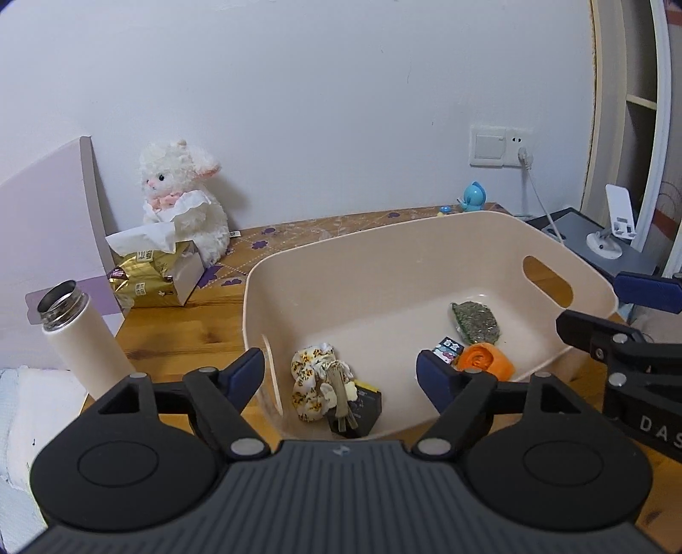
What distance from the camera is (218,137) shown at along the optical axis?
512 mm

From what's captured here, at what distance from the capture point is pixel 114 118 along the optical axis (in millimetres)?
443

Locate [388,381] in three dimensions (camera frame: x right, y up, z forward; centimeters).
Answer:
(4.5, -10.1, 29.6)

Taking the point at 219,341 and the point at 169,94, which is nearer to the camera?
the point at 219,341

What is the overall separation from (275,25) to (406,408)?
595 mm

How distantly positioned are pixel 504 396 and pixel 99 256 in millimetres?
685

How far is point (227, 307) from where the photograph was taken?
417 millimetres

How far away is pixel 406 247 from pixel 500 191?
457 mm

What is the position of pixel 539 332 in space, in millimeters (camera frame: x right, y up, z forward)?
(218, -61, 297)

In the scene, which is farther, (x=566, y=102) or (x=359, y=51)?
(x=566, y=102)

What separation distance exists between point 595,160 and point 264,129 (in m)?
0.803

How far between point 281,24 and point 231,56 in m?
0.104

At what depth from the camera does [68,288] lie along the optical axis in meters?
0.210

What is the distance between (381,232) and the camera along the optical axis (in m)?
0.314

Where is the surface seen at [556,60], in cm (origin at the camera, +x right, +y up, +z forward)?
(48.1, 48.7, 46.1)

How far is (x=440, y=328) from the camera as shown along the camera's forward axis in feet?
1.124

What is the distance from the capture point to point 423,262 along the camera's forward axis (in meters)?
0.343

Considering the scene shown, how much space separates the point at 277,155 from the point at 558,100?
644 mm

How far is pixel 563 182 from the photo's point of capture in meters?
0.638

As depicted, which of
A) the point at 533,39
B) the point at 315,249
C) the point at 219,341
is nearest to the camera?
the point at 315,249

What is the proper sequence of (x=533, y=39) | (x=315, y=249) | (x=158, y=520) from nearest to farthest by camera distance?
(x=158, y=520) → (x=315, y=249) → (x=533, y=39)

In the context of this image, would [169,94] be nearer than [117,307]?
Yes

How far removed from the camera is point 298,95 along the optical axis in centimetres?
49.1
